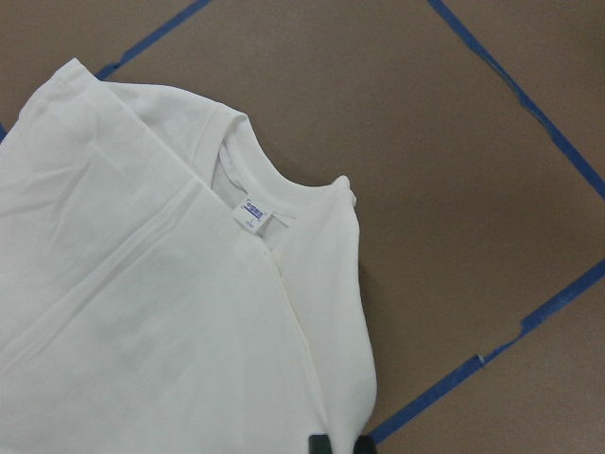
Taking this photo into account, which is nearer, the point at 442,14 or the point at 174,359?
the point at 174,359

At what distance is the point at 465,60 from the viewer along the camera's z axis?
1.236 ft

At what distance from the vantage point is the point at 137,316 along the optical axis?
364mm

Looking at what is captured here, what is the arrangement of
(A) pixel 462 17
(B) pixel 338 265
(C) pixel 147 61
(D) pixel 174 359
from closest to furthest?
(B) pixel 338 265 → (D) pixel 174 359 → (A) pixel 462 17 → (C) pixel 147 61

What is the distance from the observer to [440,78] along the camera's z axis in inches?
14.81

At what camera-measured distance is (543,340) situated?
1.090 feet

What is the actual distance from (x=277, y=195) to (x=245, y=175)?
33 mm

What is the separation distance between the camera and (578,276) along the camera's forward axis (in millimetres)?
337

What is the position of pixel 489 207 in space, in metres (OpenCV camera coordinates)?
(0.150, -0.015, 0.353)

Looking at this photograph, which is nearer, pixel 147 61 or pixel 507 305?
pixel 507 305

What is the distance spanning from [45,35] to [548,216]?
1.600 ft

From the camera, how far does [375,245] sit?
35.8 cm

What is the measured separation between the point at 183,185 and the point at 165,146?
0.042 meters

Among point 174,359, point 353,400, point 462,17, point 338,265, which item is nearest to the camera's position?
point 353,400

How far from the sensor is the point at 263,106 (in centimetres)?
39.0

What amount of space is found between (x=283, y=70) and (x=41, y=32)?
24.7cm

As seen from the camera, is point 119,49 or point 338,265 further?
point 119,49

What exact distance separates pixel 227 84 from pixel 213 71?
1.9cm

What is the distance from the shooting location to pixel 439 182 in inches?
14.23

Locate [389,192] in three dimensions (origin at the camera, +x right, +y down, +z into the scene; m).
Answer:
(0.072, -0.028, 0.364)

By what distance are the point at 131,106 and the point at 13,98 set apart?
0.405ft

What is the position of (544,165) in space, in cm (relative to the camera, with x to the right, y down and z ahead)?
(19.5, -4.8, 35.4)

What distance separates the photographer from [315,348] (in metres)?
0.353
